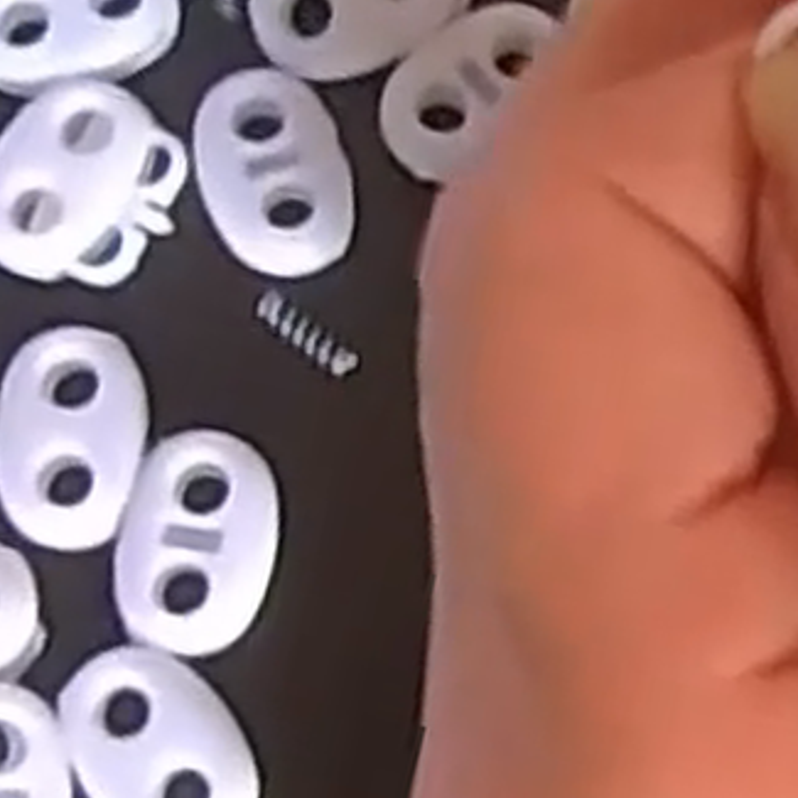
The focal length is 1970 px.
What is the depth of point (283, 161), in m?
0.21
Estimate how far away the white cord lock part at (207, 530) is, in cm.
19.8
